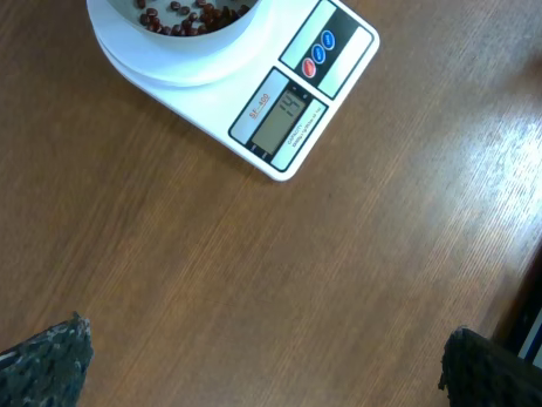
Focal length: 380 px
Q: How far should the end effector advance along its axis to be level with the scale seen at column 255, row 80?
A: 248 millimeters
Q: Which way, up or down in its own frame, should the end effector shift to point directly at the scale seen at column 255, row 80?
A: up
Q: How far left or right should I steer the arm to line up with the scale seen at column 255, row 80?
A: left: 14 millimeters
